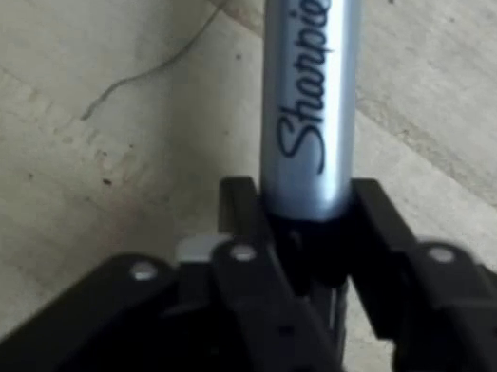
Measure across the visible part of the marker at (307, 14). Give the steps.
Real size ≈ 2.0 cm
Opposite edges: (265, 13), (360, 17)
Size in the image = sqrt((360 - 265)^2 + (17 - 13)^2) = 95 px
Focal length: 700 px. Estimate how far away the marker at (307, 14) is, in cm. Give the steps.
Distance = focal length * real size / size in the image = 700 * 2.0 / 95 = 14.7 cm
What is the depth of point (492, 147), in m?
0.202
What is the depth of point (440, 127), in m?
0.199
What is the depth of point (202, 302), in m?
0.121
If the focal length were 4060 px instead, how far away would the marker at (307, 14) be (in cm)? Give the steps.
Distance = focal length * real size / size in the image = 4060 * 2.0 / 95 = 85.5 cm
